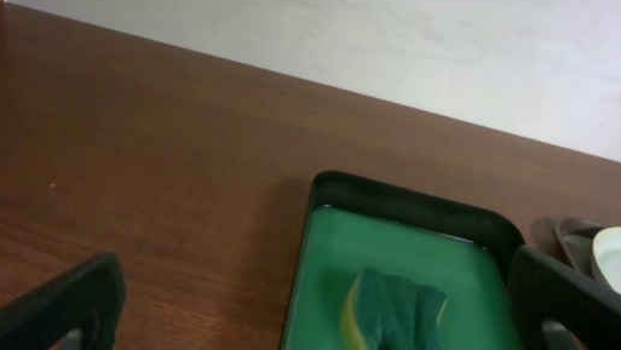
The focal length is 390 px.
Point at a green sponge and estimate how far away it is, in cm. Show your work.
Pixel: (392, 308)
Edge pixels: (344, 306), (438, 319)
Apparent size = sqrt((438 - 344)^2 + (319 - 306)^2) = 95 px
Real size: about 6.3 cm
Depth = focal length * real size / apparent size = 390 * 6.3 / 95 = 25.9 cm
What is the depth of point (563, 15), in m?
0.554
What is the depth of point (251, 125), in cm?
47.9
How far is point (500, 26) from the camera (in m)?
0.569
